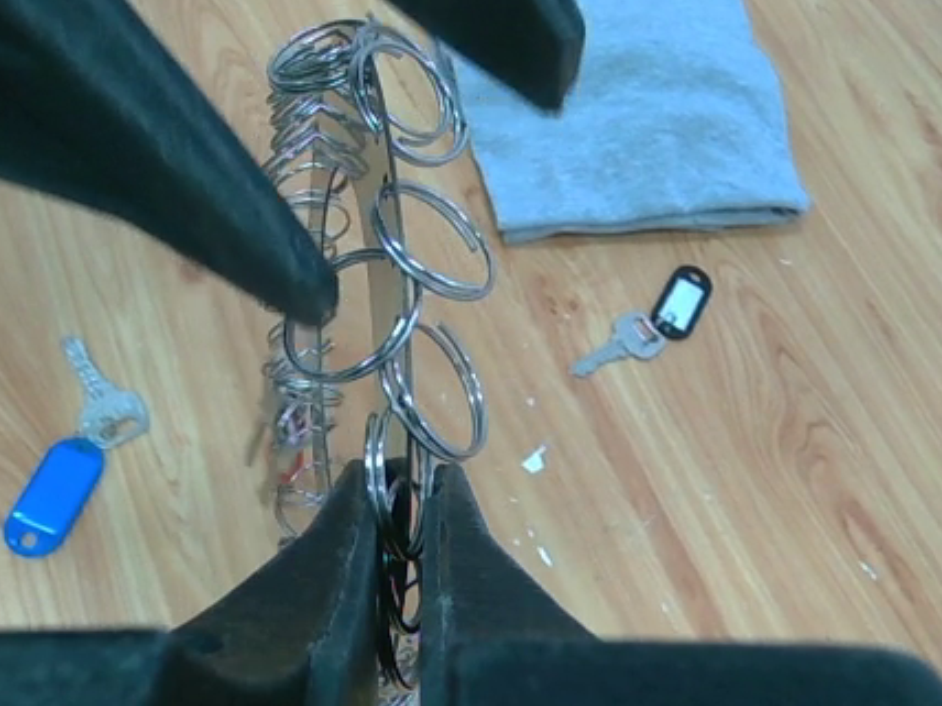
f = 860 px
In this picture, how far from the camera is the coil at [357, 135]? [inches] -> 5.7 inches
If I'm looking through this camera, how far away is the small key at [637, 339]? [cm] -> 41.1 centimeters
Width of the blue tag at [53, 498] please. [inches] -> 0.9 inches
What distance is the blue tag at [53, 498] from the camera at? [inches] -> 12.6 inches
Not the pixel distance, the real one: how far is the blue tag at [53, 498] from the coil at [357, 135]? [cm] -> 23.6 centimeters
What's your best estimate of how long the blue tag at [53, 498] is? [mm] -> 47 millimeters
